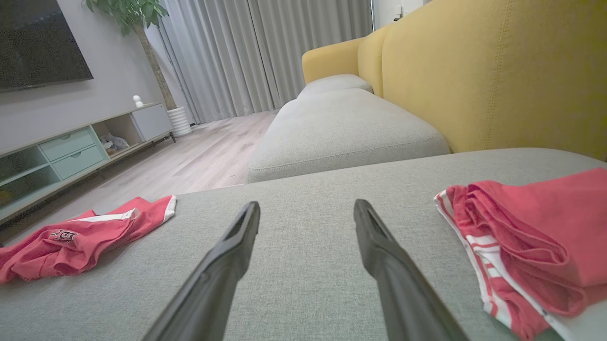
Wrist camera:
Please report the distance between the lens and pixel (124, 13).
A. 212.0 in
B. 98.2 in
B
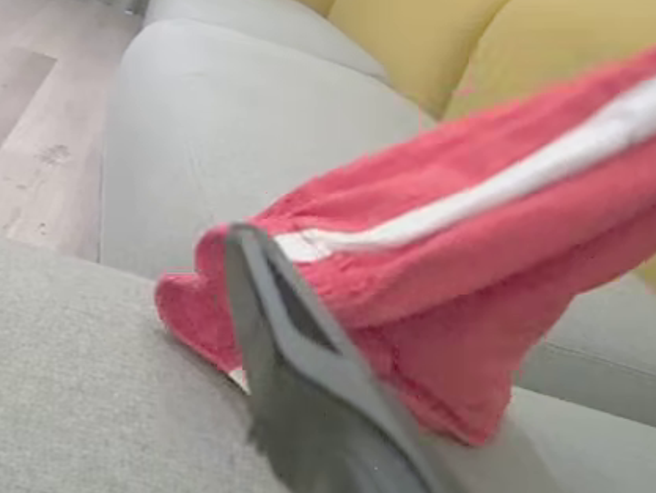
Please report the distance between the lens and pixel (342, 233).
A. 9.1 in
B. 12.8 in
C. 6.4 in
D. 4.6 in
B
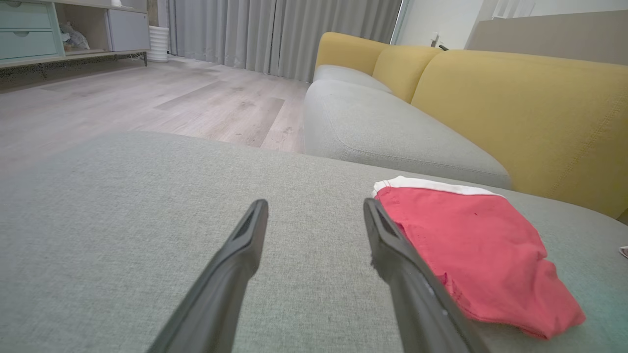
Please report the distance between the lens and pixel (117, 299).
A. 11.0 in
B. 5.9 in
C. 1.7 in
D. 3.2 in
B
